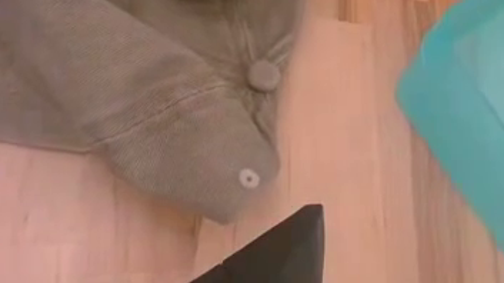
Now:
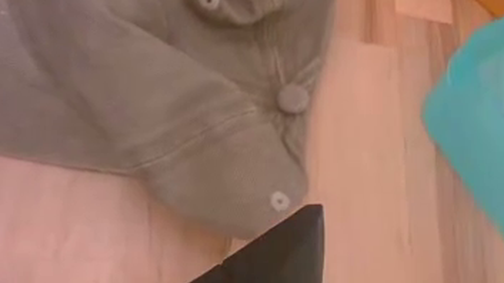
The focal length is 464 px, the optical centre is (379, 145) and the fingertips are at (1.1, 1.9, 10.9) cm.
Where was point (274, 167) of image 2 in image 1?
[244, 145]
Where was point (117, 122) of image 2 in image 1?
[75, 95]
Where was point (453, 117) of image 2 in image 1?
[427, 95]
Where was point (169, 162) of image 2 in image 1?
[132, 137]
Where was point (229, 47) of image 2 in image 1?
[195, 21]
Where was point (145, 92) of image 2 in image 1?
[105, 64]
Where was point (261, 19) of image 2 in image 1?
out of view
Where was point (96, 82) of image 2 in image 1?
[50, 52]
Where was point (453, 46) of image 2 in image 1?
[428, 23]
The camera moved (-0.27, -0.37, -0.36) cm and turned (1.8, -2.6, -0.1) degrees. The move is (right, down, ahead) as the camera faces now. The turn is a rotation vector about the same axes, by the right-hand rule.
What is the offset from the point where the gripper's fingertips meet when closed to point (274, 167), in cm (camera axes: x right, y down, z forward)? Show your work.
Match in image 1: (244, 145)
Lens distortion: small
Corrected for the turn = (244, 145) rotated by (-1.8, 2.6, 0.1) degrees = (266, 159)
Shift in x = 266 - 274 = -8 px, too small to triangulate
Depth: about 18.5 cm
Right of the camera = (x - centre x) * depth / focal length = (274 - 379) * 18.5 / 464 = -4.2 cm
Down from the camera = (y - centre y) * depth / focal length = (167 - 145) * 18.5 / 464 = 0.9 cm
Offset = (right, down, depth) - fingertips = (-4.2, 0.9, 18.5) - (1.1, 1.9, 10.9) = (-5.3, -1.0, 7.6) cm
If I closed now, would that point be between the fingertips? no
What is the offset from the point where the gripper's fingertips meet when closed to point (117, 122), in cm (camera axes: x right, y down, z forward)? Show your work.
Match in image 1: (75, 95)
Lens distortion: small, but there's too little parallax to triangulate reliably
Depth: about 16.7 cm
Right of the camera = (x - centre x) * depth / focal length = (117 - 379) * 16.7 / 464 = -9.4 cm
Down from the camera = (y - centre y) * depth / focal length = (122 - 145) * 16.7 / 464 = -0.8 cm
Offset = (right, down, depth) - fingertips = (-9.4, -0.8, 16.7) - (1.1, 1.9, 10.9) = (-10.5, -2.7, 5.8) cm
If I closed now, would that point be between the fingertips? no
